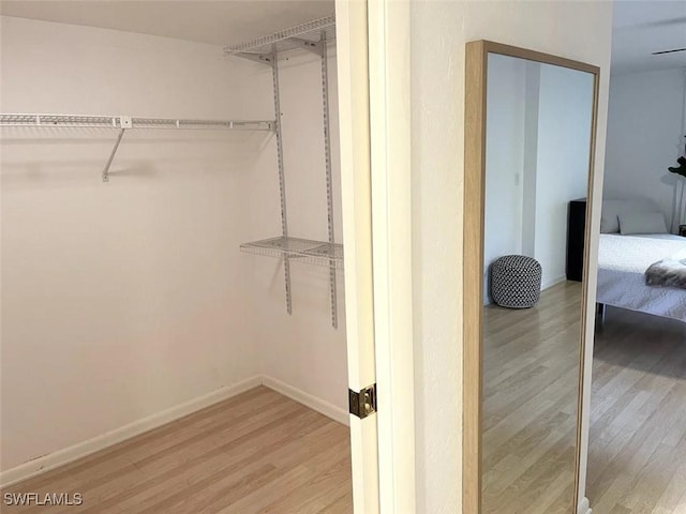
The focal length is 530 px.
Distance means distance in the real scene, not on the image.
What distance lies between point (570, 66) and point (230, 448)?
236 cm

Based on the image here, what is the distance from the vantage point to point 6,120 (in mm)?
2256

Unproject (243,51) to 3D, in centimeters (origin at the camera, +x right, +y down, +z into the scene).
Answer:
(-54, -111, 287)

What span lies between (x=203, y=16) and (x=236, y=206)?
1.15 meters

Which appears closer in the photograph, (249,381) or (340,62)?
(340,62)

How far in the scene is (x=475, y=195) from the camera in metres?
1.27

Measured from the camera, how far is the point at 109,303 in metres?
2.78

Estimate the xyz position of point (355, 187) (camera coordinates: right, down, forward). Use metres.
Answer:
(0.03, -0.15, 1.12)

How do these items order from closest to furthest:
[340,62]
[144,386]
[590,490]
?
[340,62] < [590,490] < [144,386]

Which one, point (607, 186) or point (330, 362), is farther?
point (607, 186)

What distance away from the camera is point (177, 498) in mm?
2414

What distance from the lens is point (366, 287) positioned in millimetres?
1164

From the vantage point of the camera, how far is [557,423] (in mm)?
1879

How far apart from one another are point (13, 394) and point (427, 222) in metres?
2.30

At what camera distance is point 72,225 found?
2607mm

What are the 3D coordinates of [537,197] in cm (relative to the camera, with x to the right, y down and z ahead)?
(61, -19, 167)

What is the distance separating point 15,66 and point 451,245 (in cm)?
221

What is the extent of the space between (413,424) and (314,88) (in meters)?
2.03

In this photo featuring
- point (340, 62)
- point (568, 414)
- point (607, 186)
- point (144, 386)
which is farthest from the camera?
point (607, 186)

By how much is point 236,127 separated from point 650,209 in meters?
5.00

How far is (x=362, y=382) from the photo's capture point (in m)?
1.19

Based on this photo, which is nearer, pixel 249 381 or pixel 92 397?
pixel 92 397

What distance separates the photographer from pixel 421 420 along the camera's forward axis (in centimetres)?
128
